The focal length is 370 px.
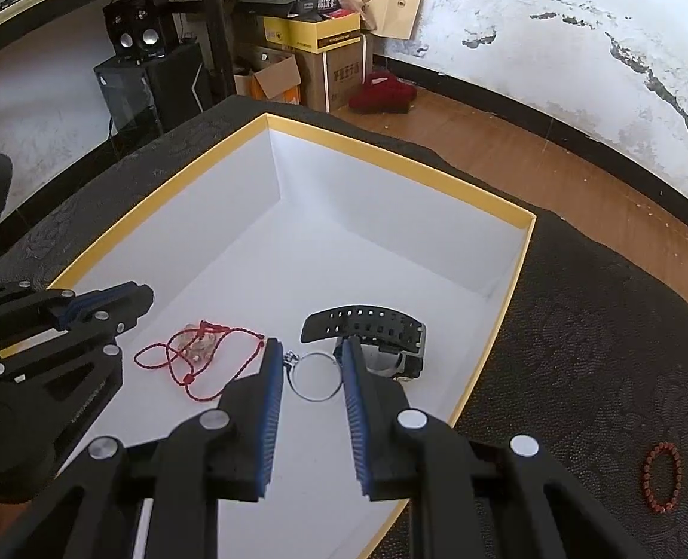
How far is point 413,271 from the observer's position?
32.3 centimetres

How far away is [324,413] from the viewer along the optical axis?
0.250 meters

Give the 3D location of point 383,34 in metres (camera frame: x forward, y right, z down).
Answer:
(1.215, 0.177, -0.964)

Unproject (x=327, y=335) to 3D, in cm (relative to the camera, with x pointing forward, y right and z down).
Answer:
(23.3, -1.0, 3.6)

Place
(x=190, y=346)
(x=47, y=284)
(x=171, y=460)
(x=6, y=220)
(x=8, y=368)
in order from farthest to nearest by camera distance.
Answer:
(x=6, y=220) → (x=47, y=284) → (x=190, y=346) → (x=8, y=368) → (x=171, y=460)

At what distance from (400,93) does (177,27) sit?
0.857 m

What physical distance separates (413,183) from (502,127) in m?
1.325

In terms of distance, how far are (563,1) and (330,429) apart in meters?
1.460

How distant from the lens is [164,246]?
265mm

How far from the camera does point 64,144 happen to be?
950mm

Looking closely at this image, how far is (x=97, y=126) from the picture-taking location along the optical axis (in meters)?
1.022

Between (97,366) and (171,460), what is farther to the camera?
(97,366)

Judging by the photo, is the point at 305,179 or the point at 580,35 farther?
the point at 580,35

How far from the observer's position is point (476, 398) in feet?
0.851

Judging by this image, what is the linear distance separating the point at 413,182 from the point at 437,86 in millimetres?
1440

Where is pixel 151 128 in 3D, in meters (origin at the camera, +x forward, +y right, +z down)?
(0.944, -0.587, -0.464)

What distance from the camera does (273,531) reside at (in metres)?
0.199

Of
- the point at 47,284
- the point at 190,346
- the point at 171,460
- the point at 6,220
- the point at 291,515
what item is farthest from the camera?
the point at 6,220

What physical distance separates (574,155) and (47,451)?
5.384ft

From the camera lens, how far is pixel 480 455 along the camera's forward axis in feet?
0.248

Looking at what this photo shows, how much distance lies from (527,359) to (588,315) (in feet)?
0.301

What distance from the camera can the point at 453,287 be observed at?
31.2 centimetres

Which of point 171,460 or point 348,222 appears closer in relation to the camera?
point 171,460
